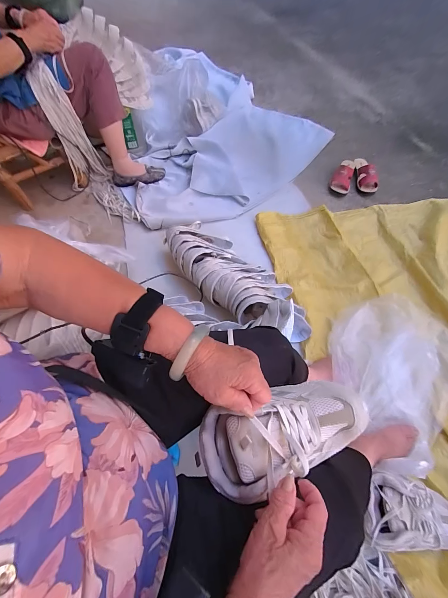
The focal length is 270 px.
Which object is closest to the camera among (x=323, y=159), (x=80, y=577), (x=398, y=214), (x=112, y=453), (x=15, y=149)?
(x=80, y=577)

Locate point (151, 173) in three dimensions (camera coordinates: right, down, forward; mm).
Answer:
(-320, -552, 1176)

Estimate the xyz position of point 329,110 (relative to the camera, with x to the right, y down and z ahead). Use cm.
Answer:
(60.0, -107.3, 152.4)

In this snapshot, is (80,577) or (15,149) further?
(15,149)

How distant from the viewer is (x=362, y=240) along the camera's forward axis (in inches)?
41.54

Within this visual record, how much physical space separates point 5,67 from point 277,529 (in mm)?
1226

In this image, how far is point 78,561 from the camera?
0.183m

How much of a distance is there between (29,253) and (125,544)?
0.274 metres

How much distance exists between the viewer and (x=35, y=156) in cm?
101.3

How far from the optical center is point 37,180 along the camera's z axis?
1.212 m

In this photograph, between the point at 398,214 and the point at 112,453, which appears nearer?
the point at 112,453

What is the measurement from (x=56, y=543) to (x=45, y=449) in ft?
0.187

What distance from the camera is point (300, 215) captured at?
108.3cm

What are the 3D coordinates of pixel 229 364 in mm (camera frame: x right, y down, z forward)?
(6, 66, 270)

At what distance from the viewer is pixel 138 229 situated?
1.066 m

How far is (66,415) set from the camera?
21.9 centimetres

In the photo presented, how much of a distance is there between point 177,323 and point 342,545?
342 millimetres

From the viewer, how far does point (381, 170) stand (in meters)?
1.238

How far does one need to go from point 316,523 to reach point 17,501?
252mm

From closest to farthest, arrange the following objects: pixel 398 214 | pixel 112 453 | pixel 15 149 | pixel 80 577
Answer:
1. pixel 80 577
2. pixel 112 453
3. pixel 15 149
4. pixel 398 214

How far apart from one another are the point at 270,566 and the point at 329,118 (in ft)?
6.202

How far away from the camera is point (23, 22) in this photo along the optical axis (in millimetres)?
862

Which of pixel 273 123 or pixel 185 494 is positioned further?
pixel 273 123
